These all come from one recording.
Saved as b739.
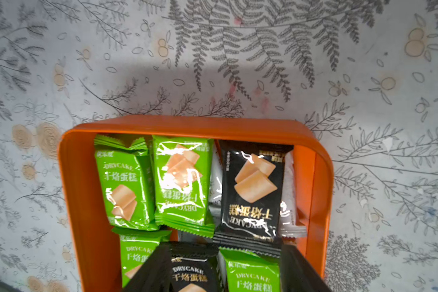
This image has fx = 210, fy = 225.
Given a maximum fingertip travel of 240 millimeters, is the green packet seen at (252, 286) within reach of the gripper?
yes
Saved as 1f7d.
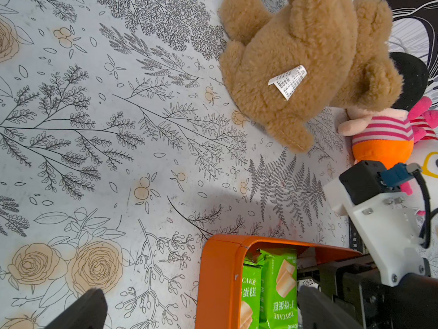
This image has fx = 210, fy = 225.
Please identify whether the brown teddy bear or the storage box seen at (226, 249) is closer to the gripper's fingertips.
the storage box
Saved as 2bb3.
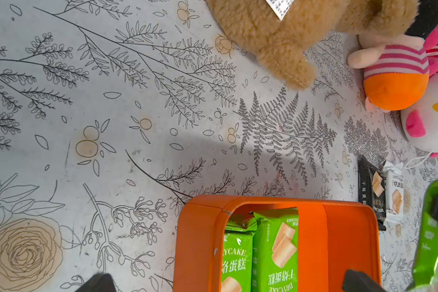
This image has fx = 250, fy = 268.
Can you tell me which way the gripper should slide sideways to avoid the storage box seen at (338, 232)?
left
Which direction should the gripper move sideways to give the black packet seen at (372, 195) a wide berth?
left
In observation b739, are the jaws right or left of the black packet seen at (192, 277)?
right
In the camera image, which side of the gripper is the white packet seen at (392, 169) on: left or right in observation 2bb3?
right
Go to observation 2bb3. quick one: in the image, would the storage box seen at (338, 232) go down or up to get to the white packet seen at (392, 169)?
up
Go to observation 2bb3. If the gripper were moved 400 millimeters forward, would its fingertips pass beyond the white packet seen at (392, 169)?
yes
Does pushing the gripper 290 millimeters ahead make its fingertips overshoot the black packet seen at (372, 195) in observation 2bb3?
yes
